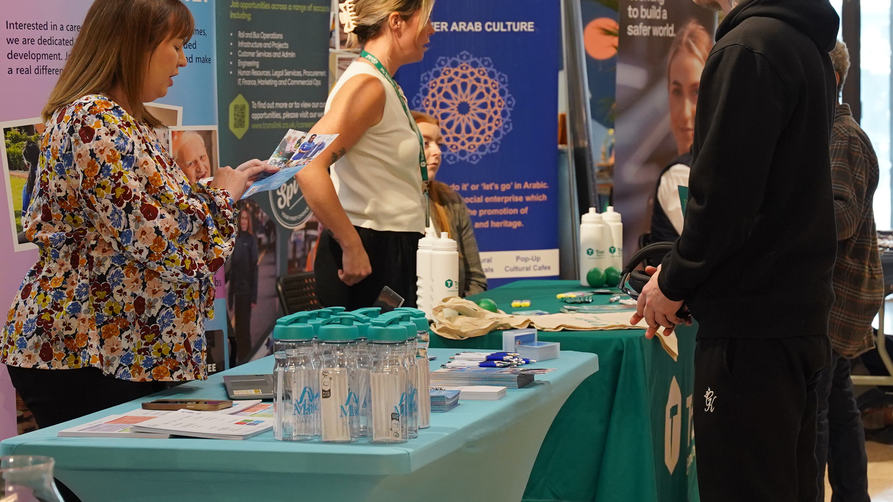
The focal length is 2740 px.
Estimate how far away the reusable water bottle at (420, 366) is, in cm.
504.6
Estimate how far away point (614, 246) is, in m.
9.043
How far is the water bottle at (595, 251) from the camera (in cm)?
874.5
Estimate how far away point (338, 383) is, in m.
4.921
